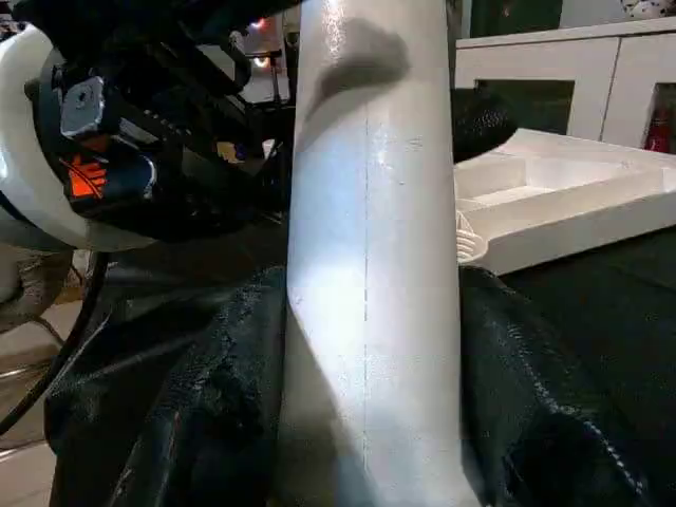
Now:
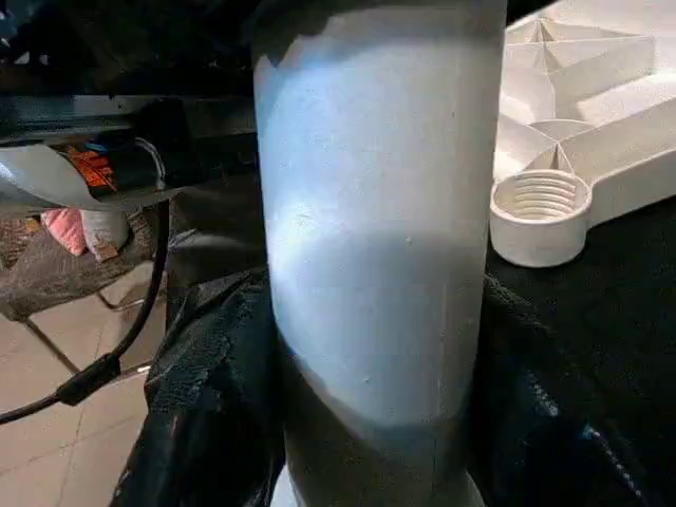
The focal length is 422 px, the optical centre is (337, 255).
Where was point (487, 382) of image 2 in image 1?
on the gripper
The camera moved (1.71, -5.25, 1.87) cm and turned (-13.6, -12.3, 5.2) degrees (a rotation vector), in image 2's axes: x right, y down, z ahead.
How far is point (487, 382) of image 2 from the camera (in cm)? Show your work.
Match in image 1: it moves with the camera, so can't triangulate
Depth by eye ≈ 7.7 cm
